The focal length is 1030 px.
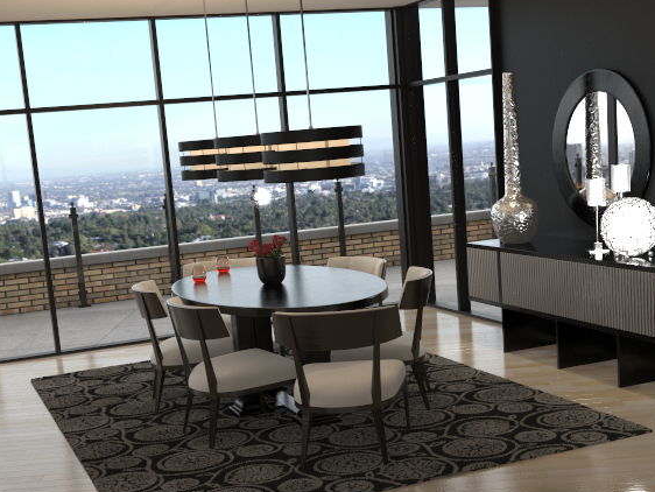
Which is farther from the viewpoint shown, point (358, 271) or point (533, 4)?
point (533, 4)

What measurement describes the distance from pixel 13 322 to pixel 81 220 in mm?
1016

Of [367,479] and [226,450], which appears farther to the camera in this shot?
[226,450]

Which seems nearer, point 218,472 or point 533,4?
point 218,472

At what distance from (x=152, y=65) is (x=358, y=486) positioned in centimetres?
512

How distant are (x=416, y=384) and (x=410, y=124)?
3580 millimetres

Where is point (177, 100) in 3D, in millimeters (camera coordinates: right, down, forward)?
(-1275, -1228, 8856)

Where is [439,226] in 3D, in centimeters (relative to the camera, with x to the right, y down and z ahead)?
(102, -17, 936)

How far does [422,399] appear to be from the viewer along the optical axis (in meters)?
6.21

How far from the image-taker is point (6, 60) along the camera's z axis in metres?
8.38

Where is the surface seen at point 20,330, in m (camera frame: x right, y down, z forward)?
(-2.57, 0.71, 8.55)

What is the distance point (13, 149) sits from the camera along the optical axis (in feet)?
27.7

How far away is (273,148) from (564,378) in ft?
7.71

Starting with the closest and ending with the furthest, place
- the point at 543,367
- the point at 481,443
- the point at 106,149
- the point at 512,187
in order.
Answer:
the point at 481,443
the point at 543,367
the point at 512,187
the point at 106,149

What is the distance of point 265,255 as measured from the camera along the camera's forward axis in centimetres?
631

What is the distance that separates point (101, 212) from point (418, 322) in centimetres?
379

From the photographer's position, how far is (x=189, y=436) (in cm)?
579

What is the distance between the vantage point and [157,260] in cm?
893

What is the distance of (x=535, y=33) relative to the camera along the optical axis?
771cm

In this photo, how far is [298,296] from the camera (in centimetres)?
573

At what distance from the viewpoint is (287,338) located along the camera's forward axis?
5.05m

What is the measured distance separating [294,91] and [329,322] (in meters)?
4.64

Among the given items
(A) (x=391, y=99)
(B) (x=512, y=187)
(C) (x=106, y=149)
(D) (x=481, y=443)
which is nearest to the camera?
(D) (x=481, y=443)
